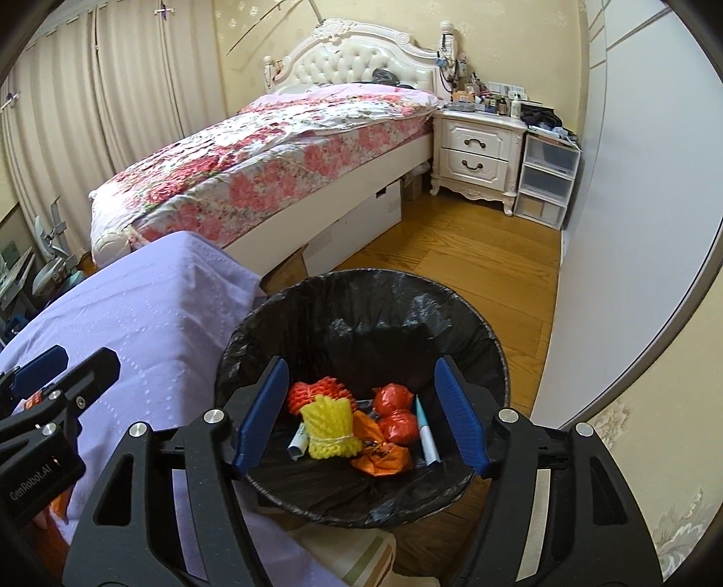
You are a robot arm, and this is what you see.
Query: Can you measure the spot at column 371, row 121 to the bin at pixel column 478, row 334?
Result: around 101 cm
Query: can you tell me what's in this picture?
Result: a bedroom seen from behind a black and blue gripper, with a black-lined bin holding a few colourful items, a flowery bed, and a white nightstand with things on top.
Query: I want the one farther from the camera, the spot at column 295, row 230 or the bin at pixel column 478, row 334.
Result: the spot at column 295, row 230
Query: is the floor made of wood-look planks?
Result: yes, it is
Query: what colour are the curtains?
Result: the curtains are beige.
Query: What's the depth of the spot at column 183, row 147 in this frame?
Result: around 103 cm
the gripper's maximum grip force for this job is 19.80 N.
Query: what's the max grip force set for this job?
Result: the max grip force is 19.80 N.
